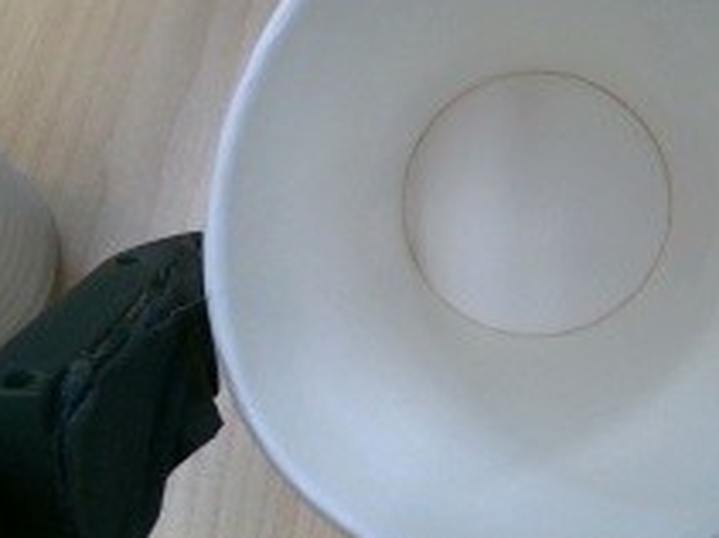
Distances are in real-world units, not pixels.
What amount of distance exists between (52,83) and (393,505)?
208 millimetres

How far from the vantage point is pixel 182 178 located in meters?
0.230

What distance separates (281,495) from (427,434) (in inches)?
4.62

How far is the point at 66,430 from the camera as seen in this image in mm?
70

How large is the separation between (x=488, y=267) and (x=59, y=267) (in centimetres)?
14.8

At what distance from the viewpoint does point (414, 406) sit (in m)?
0.092

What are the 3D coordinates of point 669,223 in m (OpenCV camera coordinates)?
(0.046, -0.007, 0.105)

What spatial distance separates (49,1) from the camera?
25.4 cm

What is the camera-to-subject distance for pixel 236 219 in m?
0.077

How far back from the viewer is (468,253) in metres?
0.116

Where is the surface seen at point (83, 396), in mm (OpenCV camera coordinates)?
(-25, 12, 72)

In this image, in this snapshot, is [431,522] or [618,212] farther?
[618,212]

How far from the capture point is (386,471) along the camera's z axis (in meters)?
0.082

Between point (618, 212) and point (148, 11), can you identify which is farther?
point (148, 11)

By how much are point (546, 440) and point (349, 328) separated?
0.028 metres

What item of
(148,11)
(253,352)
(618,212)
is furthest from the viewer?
(148,11)

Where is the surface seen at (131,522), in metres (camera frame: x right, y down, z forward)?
(-0.024, 0.027, 0.081)

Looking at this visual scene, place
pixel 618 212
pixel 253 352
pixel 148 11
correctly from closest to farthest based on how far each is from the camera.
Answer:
pixel 253 352
pixel 618 212
pixel 148 11

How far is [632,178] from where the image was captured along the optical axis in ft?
0.348

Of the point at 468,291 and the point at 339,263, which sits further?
the point at 468,291

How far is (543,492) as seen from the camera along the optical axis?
0.083 m

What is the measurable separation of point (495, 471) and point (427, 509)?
0.037 ft
